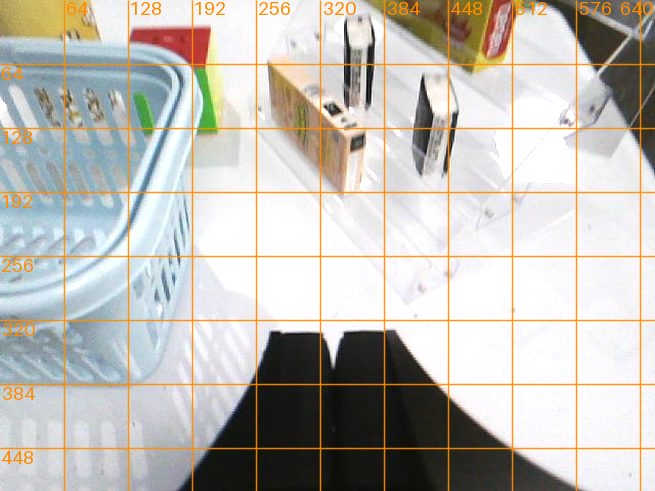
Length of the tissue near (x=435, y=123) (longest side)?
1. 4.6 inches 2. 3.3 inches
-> 2
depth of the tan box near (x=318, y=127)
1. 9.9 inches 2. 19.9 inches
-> 2
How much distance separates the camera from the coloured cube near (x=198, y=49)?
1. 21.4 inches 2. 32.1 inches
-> 1
